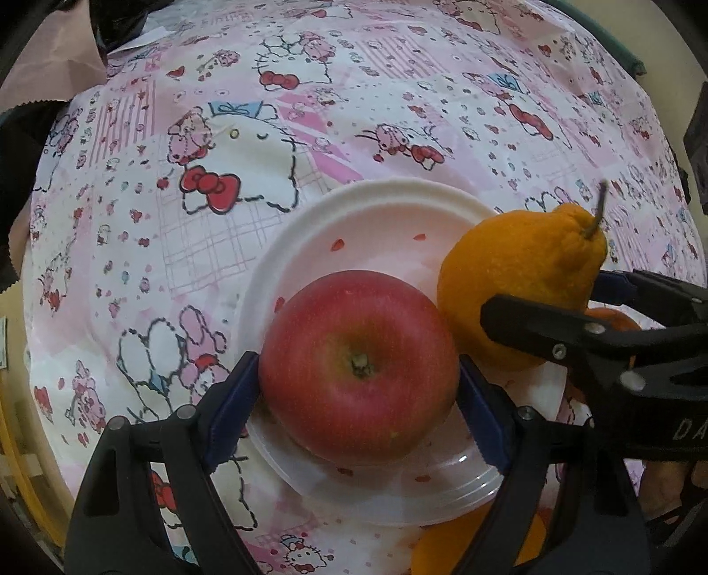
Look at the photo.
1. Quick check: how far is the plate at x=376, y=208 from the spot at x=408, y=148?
7.2cm.
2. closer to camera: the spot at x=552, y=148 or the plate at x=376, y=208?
The plate at x=376, y=208.
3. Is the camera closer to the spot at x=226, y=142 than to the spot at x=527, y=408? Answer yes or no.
No.
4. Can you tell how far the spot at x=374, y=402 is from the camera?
7.4cm.
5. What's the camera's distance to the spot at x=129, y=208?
14.6cm.
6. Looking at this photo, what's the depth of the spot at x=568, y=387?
15.0cm.
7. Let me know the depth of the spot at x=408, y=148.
19.0cm.
